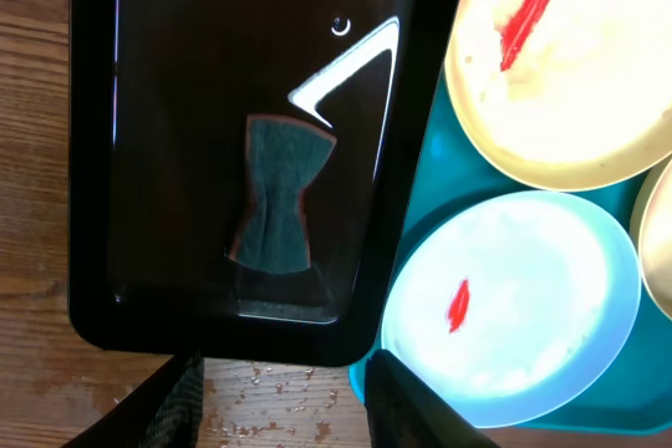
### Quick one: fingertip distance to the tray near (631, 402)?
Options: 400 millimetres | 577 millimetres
400 millimetres

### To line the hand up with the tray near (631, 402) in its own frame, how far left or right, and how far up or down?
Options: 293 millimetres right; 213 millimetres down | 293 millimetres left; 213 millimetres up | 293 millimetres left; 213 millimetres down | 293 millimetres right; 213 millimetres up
293 millimetres right; 213 millimetres down

